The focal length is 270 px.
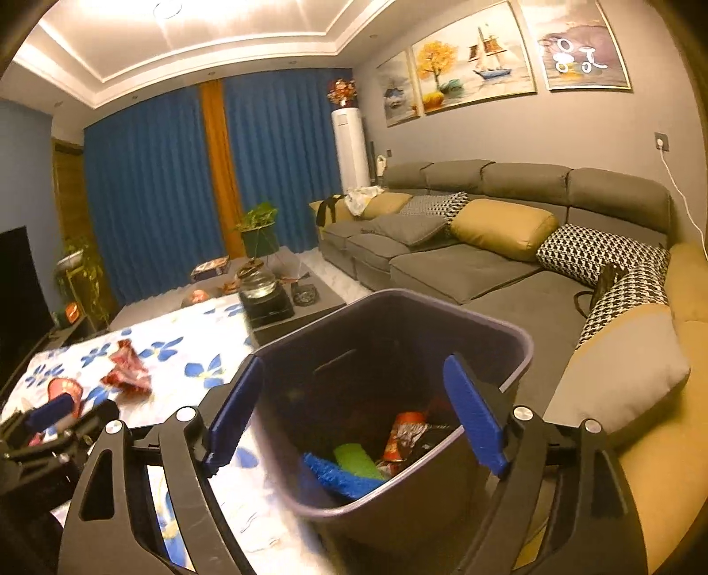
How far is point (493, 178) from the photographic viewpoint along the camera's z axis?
1516 millimetres

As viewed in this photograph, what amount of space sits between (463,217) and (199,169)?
9.105ft

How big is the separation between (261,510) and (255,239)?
4.047 ft

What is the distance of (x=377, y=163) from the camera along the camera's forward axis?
3.083 m

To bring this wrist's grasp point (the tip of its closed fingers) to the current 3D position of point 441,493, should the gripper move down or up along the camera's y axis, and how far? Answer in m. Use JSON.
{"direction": "down", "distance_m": 0.120}

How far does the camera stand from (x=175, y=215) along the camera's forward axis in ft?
8.434

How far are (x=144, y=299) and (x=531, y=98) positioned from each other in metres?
4.203

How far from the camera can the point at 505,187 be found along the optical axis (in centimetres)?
144.1

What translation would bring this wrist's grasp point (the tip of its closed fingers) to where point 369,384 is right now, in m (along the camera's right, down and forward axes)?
(0.023, 0.098, 0.243)

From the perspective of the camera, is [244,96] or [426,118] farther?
[244,96]

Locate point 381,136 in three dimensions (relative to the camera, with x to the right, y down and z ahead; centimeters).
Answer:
(34.3, -179.7, 284.5)

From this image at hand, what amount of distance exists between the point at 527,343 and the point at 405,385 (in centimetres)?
22.1

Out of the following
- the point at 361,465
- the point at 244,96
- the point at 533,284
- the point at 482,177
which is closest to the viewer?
the point at 361,465

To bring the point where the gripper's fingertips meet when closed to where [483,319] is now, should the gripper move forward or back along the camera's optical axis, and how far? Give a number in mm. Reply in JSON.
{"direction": "forward", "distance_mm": 114}

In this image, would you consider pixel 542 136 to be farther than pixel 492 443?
Yes

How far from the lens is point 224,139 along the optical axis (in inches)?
100.40

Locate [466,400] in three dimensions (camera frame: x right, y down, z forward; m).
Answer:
(0.041, 0.040, 0.087)

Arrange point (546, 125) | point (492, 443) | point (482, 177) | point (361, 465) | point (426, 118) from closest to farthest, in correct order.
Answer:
point (492, 443)
point (361, 465)
point (546, 125)
point (482, 177)
point (426, 118)

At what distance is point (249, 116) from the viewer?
2580mm

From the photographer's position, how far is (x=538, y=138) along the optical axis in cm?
124.3

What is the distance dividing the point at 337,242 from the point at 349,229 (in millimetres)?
147

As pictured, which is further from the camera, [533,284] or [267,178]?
[267,178]

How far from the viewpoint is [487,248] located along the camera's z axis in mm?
1394

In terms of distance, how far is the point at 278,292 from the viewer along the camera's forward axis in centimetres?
99.1

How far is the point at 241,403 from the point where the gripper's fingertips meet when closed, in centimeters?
6.0

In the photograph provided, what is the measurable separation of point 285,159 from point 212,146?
2.979 feet

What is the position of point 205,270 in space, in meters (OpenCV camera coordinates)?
(-0.946, -0.120, 1.581)
